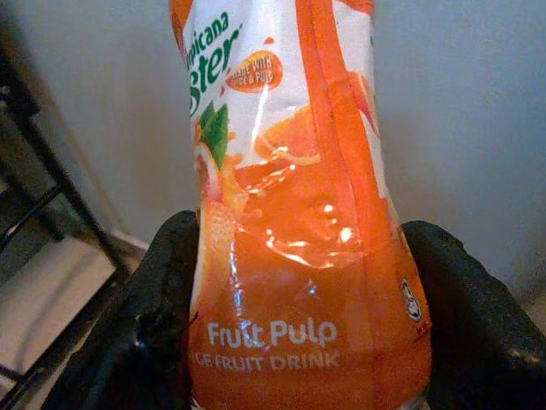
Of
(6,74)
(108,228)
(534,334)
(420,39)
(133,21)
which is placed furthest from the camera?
(108,228)

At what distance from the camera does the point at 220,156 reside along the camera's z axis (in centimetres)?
7.0

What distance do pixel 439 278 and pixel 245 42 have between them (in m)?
0.062

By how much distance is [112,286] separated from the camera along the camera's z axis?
2.817ft

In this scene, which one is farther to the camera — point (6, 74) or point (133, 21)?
point (6, 74)

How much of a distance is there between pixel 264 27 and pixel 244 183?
0.033 meters

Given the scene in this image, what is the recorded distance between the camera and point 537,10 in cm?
23.3

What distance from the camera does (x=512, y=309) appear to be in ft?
0.199

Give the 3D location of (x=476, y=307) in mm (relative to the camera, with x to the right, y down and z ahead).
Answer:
(35, 18, 61)

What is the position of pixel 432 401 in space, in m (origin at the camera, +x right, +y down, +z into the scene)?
(0.031, 0.038, 0.069)

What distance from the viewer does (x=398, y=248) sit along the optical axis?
0.217ft

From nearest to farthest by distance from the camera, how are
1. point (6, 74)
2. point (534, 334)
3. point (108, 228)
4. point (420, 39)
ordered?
point (534, 334) → point (420, 39) → point (6, 74) → point (108, 228)

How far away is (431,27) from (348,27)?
0.784ft

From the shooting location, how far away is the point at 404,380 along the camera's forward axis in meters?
0.061

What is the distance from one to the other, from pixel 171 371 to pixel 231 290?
0.017 metres

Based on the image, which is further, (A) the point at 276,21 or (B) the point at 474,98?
(B) the point at 474,98

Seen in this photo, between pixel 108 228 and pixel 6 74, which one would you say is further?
pixel 108 228

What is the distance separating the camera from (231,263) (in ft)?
0.209

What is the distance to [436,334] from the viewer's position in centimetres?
6.9

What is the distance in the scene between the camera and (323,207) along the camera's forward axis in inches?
2.48

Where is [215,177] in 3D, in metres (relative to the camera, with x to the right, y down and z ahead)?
(-0.011, -0.005, 0.070)

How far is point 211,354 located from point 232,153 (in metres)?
0.036

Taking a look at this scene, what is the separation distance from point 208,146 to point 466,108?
0.957 feet
